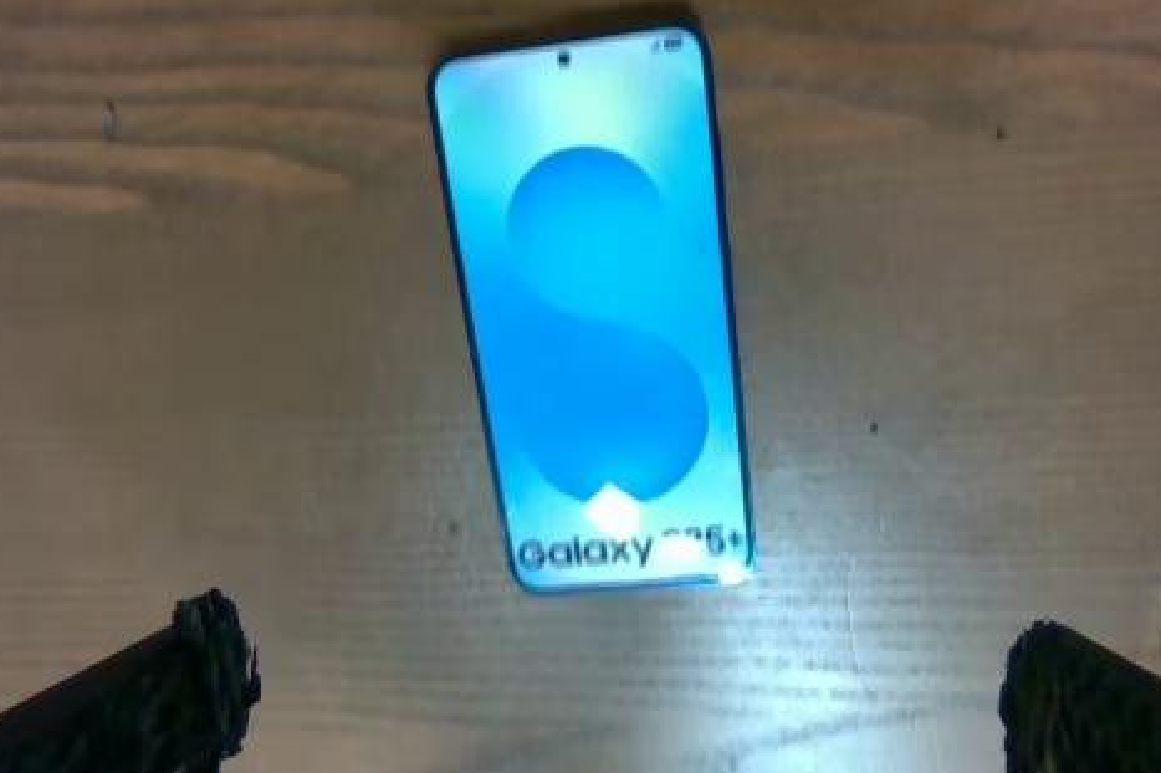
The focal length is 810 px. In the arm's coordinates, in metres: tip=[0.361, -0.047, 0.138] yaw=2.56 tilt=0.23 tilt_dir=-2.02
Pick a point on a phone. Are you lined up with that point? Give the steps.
Phone: pixel (573, 120)
Going straight down, the gripper lands at: (638, 392)
Error right in the picture ≈ -0.017 m
Error up in the picture ≈ 0.074 m
Picture right, in the arm's axes = (cos(yaw), sin(yaw)) = (cos(2.56), sin(2.56)) = (-0.836, 0.549)
Picture up, in the arm's axes = (-sin(yaw), cos(yaw)) = (-0.549, -0.836)
Move = error right × picture right + error up × picture up = -0.017 × (-0.836, 0.549) + 0.074 × (-0.549, -0.836) = (-0.026, -0.071) m
Target = tip + move = (0.361, -0.047) + (-0.026, -0.071) = (0.335, -0.118) m
Length of the move = √((-0.026)² + (-0.071)²) = 0.076 m
Lined up (within 0.02 m)? 0.076 ≥ 0.02, so no
